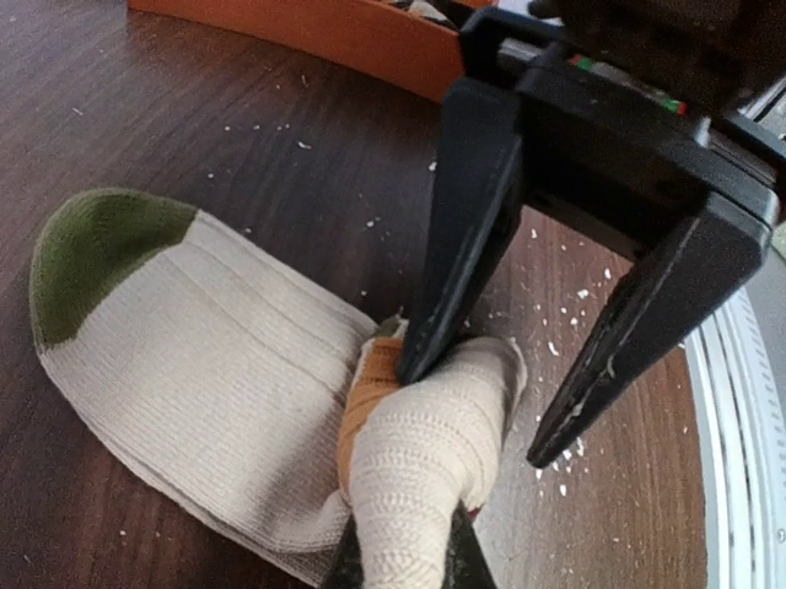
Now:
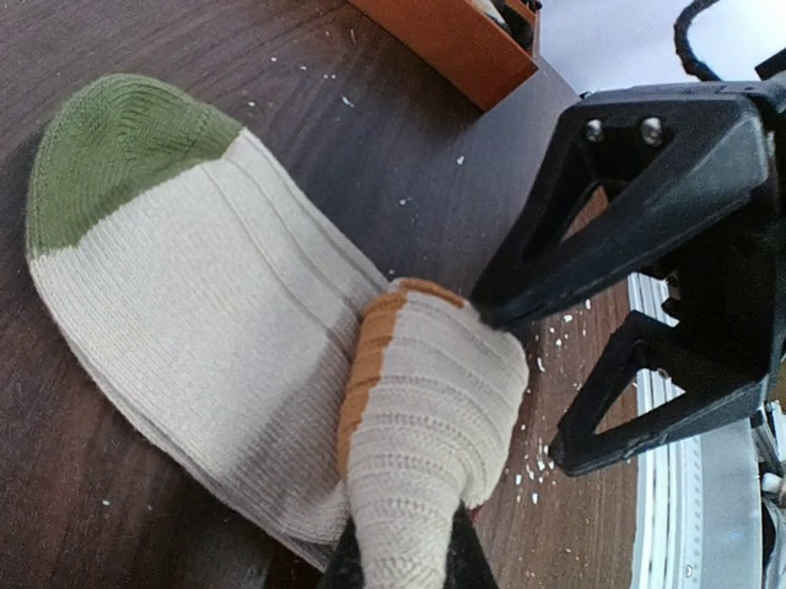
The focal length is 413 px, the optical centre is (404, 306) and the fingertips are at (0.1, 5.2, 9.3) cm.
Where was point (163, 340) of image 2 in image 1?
[152, 400]
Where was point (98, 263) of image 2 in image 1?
[92, 348]
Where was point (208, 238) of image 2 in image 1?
[176, 311]
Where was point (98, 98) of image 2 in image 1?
[69, 217]
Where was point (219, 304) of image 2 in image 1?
[195, 364]
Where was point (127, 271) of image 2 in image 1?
[114, 351]
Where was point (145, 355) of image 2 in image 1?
[139, 414]
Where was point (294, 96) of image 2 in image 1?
[249, 156]
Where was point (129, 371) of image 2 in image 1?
[127, 428]
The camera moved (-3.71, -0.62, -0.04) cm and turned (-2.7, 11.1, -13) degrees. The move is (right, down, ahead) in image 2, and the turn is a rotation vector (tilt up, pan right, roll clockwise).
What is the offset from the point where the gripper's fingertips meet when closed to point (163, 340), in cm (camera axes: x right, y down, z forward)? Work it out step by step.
In image 1: (152, 400)
Lens distortion: too large to triangulate
Estimated depth ≈ 8.2 cm
Right of the camera ≈ -5.4 cm
Down from the camera ≈ 0.8 cm
From the fingertips = (right, down, depth) - fingertips = (-5.4, 0.8, 8.2) - (0.1, 5.2, 9.3) = (-5.5, -4.4, -1.1) cm
Between the fingers? no
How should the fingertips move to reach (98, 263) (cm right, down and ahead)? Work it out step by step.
In image 1: (92, 348)
Lens distortion: too large to triangulate
Estimated depth ≈ 7.5 cm
Right of the camera ≈ -6.8 cm
Down from the camera ≈ -1.0 cm
From the fingertips = (right, down, depth) - fingertips = (-6.8, -1.0, 7.5) - (0.1, 5.2, 9.3) = (-6.9, -6.2, -1.8) cm
Between the fingers? no
